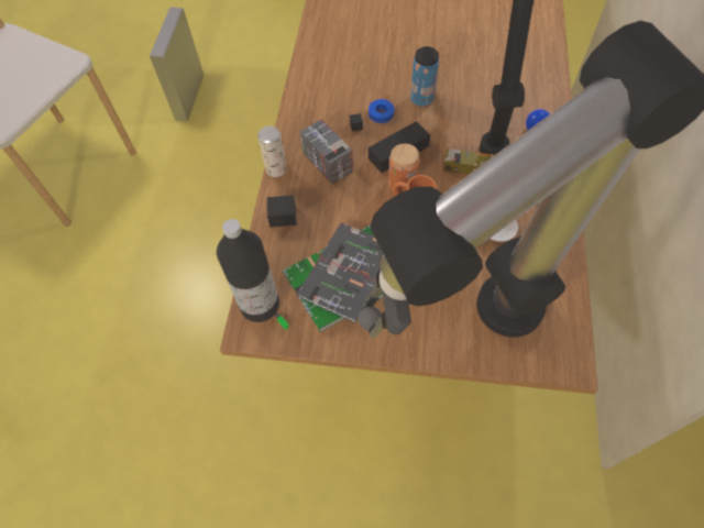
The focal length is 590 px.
Query: If I drew a straight line from the box at pixel 327,151 to the jar at pixel 403,165, how long would it be?
1) 0.14 m 2) 0.27 m 3) 0.19 m
Result: 3
Query: please estimate depth for the block at pixel 402,135
1) 2.83 m 2) 0.77 m 3) 1.47 m
Result: 3
Query: Compared with the jar at pixel 403,165, is the surface at 551,128 farther from the camera?
1) No 2) Yes
Result: 1
